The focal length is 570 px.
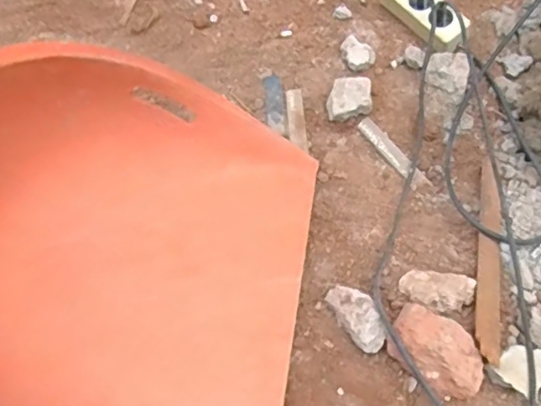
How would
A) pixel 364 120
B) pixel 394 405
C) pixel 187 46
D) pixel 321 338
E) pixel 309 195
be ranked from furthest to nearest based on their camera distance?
pixel 187 46 > pixel 364 120 > pixel 309 195 > pixel 321 338 > pixel 394 405

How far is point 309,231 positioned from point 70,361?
0.31m

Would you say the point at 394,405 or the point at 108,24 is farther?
the point at 108,24

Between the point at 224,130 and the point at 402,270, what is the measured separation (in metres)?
0.28

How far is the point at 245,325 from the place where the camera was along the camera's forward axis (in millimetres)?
664

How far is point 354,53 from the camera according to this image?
85.3 centimetres

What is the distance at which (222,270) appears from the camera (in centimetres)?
69.6

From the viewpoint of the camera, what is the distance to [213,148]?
73.9cm

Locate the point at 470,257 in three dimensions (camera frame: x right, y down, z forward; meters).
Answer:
(0.251, 0.068, 0.698)

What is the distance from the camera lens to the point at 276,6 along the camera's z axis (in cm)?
95.7

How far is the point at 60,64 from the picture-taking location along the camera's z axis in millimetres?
662

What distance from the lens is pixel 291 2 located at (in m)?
0.95

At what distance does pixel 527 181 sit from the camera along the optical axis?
0.77m

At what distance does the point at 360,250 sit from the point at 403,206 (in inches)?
3.75

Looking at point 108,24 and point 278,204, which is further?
point 108,24

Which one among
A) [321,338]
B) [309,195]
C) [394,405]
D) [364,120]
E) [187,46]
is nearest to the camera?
[394,405]

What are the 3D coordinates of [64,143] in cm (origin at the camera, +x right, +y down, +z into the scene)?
(-23.7, -7.0, 70.0)

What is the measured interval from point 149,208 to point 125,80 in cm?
15.5

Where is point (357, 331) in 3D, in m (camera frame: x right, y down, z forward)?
(0.097, 0.142, 0.629)

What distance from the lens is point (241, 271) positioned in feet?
2.28

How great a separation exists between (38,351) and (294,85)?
48.7 centimetres

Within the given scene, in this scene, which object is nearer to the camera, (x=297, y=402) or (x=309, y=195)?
(x=297, y=402)

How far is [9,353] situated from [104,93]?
0.30m
